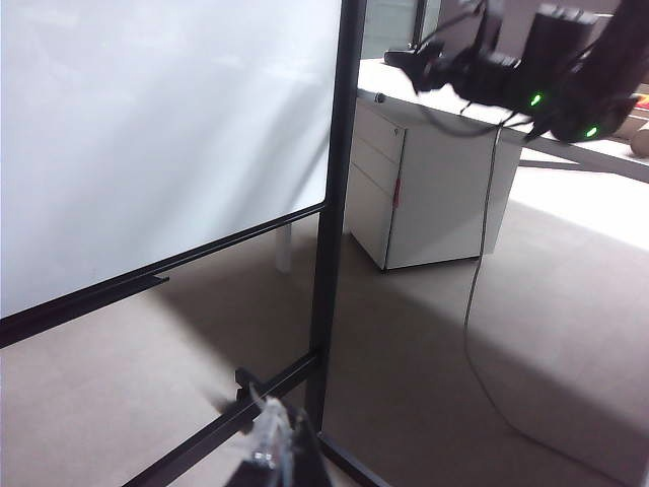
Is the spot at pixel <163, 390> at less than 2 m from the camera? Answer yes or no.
Yes.
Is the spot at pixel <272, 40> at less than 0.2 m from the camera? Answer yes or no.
No.
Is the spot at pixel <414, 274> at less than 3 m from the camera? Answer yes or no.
Yes.
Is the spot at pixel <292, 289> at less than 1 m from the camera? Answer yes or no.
No.
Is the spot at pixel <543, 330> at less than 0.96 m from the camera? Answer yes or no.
No.
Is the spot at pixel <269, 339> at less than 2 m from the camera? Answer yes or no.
Yes.
